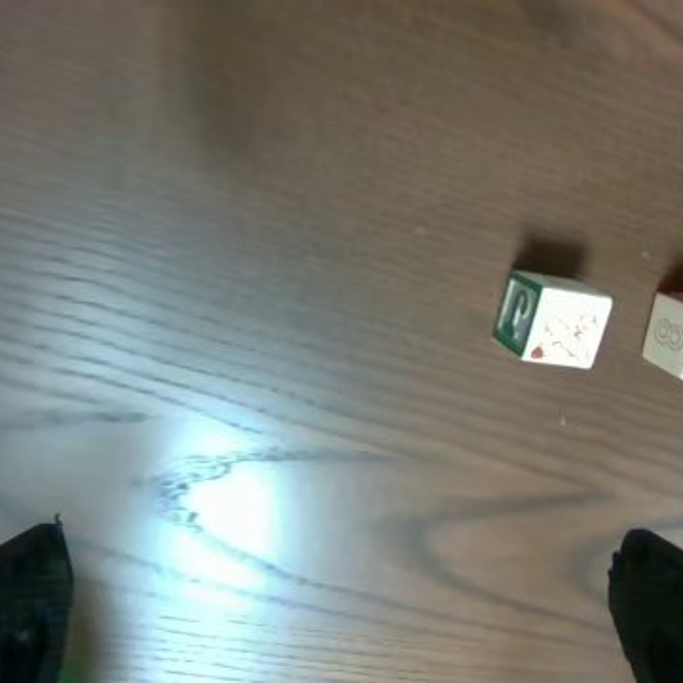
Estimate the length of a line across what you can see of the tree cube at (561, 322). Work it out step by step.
True span ≈ 4.1 cm
Edges: (499, 309), (602, 332)
Span in the image = √((602 − 499)² + (332 − 309)²) = 106 px
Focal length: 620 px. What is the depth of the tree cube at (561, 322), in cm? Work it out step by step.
Depth = focal length × true span / span in the image = 620 × 4.1 / 106 = 24.0 cm
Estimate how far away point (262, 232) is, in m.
0.234
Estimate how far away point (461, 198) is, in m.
0.243
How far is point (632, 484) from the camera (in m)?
0.304
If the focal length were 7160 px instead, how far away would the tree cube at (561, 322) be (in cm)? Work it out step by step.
Depth = focal length × true span / span in the image = 7160 × 4.1 / 106 = 276.9 cm
